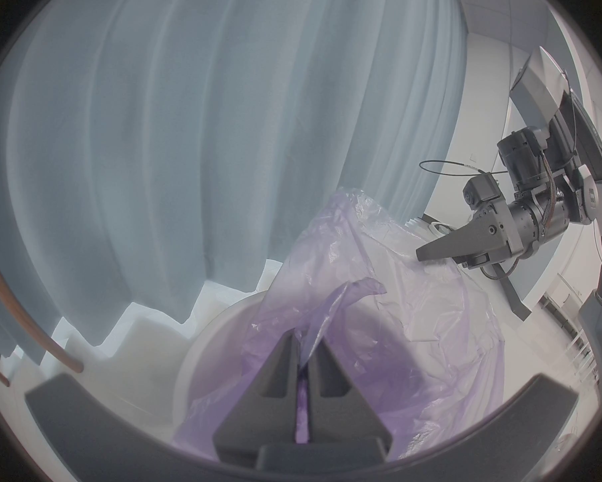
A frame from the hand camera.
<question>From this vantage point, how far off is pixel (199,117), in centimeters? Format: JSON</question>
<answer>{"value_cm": 21.0}</answer>
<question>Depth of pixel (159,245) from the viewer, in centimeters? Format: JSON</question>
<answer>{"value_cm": 20.6}</answer>
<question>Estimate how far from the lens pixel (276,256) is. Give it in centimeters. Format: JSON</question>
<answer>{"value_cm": 52.1}</answer>
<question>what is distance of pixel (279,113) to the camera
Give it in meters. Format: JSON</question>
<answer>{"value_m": 0.224}</answer>
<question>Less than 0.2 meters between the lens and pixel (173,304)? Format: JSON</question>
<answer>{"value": false}</answer>
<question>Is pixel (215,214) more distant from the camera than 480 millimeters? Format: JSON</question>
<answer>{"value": false}</answer>
